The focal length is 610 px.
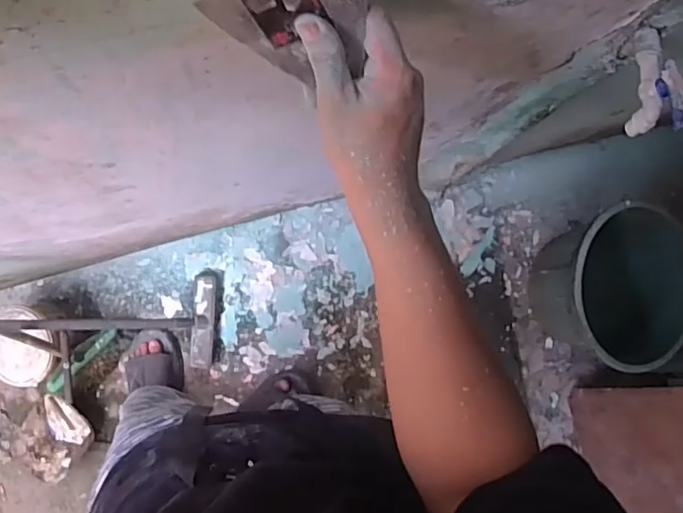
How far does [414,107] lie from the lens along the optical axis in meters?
0.349

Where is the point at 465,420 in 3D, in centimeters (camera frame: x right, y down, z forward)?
(8.4, 10.6, 38.5)

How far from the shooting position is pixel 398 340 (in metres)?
0.398

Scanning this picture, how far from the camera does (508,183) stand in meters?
1.516

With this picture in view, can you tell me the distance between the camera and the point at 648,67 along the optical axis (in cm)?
54.3

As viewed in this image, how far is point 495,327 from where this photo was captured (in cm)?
149.9

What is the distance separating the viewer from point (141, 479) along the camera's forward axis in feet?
1.790

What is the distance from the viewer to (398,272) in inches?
14.74

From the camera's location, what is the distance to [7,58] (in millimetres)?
297

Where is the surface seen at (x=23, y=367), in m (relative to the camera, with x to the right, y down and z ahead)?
(-0.722, 0.263, 1.245)

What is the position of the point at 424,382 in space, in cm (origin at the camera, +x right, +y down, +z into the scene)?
(5.5, 8.0, 38.5)

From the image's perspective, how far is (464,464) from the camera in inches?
15.32
